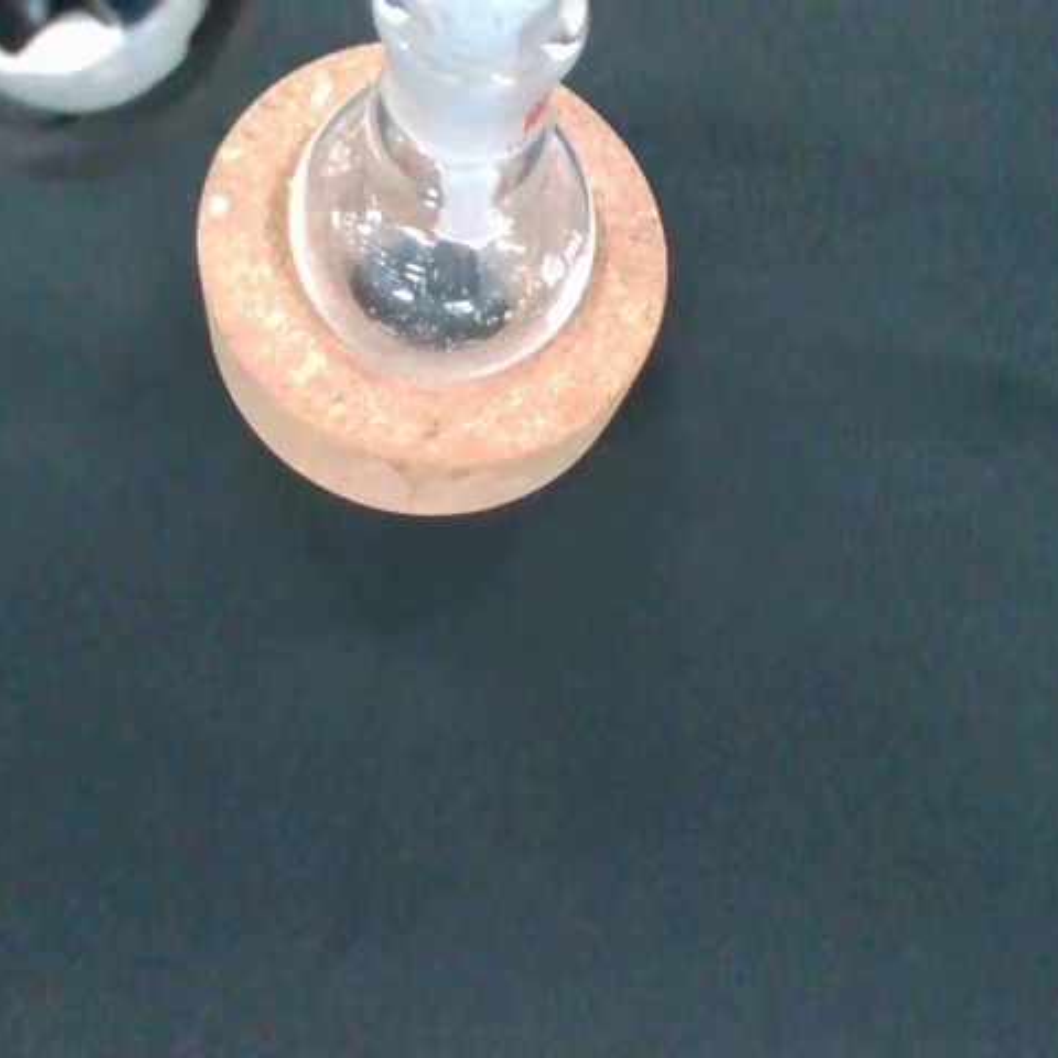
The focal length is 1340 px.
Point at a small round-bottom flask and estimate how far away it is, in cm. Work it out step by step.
Pixel: (441, 225)
Edge pixels: (294, 189), (587, 189)
Size in pixels = 587 - 294 = 293 px
Actual size ~ 4.7 cm
Distance from the camera = focal length * actual size / size in pixels = 1340 * 4.7 / 293 = 21.5 cm
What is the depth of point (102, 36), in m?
0.25
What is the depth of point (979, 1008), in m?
0.24
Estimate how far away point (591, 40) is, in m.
0.28
